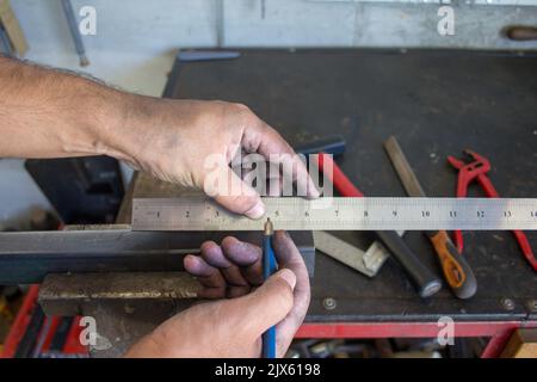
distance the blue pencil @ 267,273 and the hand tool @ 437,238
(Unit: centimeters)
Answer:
Approximately 24.5 cm.
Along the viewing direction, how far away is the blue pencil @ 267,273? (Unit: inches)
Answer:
Approximately 26.7 in.
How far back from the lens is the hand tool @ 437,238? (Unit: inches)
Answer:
Approximately 31.9 in.
